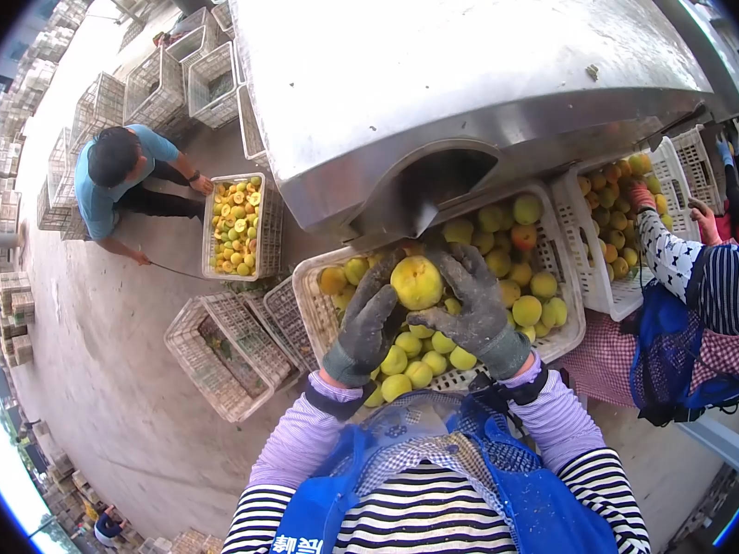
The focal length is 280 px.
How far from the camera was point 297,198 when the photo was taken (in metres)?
0.206

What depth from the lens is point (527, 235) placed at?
0.528 metres

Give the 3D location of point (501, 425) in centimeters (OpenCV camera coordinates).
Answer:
(23.3, 26.4, 41.1)

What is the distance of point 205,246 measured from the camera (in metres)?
1.331

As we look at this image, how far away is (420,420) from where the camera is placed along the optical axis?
1.186 feet

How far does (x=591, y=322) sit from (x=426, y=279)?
64.1cm

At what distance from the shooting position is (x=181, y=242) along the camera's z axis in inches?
61.12

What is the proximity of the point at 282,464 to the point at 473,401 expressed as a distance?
0.291 meters

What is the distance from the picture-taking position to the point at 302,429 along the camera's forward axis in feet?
1.032

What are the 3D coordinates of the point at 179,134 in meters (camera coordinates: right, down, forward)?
(-1.400, -1.039, 1.537)

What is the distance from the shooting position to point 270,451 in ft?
1.021

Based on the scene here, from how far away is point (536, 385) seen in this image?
28.0cm

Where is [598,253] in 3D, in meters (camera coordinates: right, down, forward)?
(0.475, -0.049, 0.445)

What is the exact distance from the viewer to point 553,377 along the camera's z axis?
0.944 ft

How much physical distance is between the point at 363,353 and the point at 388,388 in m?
0.265

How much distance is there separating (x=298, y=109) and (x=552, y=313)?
0.566 metres

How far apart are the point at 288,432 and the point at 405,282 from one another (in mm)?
243
